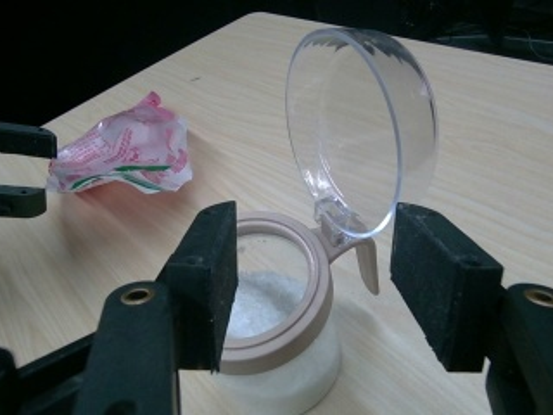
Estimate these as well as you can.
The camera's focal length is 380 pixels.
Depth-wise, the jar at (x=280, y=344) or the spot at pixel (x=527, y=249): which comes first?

jar at (x=280, y=344)

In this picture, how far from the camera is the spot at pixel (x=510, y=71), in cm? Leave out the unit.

40.7

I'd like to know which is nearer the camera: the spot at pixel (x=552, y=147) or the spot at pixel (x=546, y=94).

spot at pixel (x=552, y=147)

